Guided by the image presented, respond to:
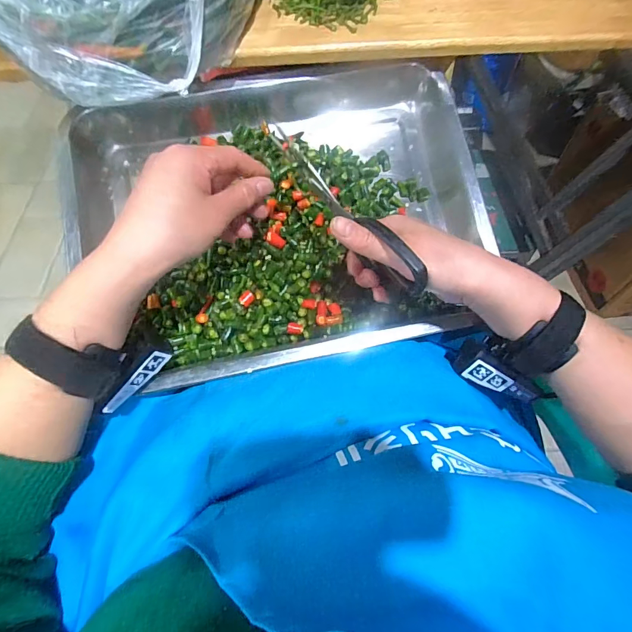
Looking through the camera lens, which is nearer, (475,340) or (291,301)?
(475,340)

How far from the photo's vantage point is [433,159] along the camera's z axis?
1.447 feet

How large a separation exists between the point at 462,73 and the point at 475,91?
73 mm

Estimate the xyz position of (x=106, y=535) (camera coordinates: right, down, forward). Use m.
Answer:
(-0.135, 0.142, 0.274)

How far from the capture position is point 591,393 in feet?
0.949

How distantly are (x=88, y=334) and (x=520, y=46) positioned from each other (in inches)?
18.14

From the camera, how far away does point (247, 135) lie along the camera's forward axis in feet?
1.442

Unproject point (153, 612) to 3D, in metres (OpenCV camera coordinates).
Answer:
(-0.070, 0.128, 0.184)

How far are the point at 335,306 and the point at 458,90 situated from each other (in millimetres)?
1335

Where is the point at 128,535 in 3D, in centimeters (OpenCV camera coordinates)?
(-11.8, 13.9, 26.7)

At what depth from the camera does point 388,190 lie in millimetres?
434

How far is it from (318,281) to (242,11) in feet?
0.834

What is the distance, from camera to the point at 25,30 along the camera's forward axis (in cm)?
30.5

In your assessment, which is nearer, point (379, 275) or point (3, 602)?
point (3, 602)

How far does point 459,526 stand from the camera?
17.6cm

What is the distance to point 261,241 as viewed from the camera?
403mm

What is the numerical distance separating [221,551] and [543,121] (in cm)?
156.4

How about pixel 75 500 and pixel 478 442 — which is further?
pixel 75 500

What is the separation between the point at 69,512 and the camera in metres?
0.305

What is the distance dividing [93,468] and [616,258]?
1.124 metres

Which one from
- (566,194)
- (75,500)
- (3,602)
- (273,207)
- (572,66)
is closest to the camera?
(3,602)

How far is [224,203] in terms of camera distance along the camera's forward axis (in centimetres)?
29.9

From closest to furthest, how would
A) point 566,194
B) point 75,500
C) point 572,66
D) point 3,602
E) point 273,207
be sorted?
1. point 3,602
2. point 75,500
3. point 273,207
4. point 566,194
5. point 572,66
